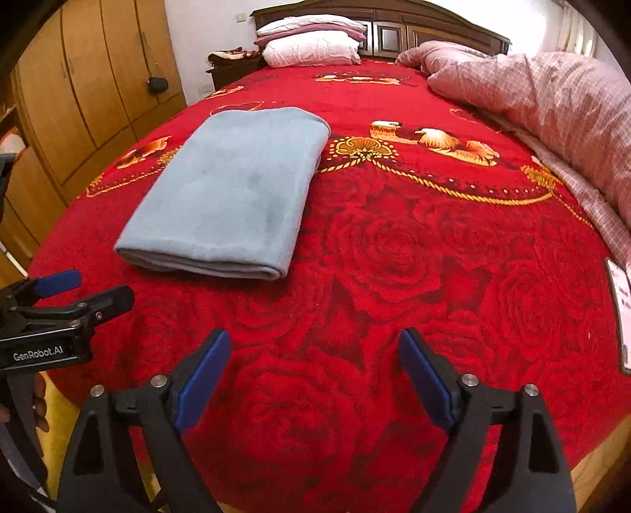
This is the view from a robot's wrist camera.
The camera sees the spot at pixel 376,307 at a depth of 14.3 cm.
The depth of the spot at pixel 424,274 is 15.4 cm.
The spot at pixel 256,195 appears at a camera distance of 16.4 cm.
